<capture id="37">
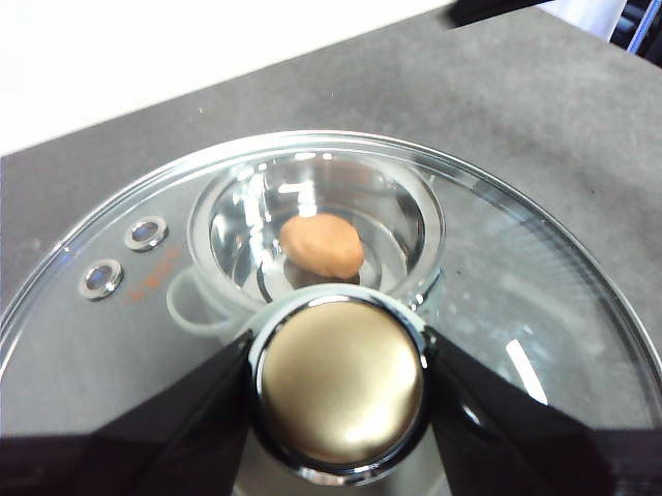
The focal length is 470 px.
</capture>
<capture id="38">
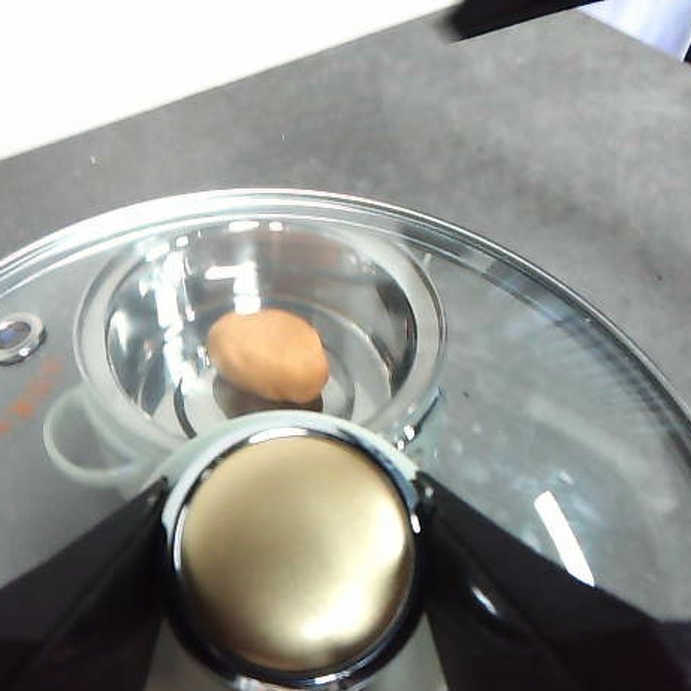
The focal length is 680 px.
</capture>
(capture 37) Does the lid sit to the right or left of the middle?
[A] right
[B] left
A
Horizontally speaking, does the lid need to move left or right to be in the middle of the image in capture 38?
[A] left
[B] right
A
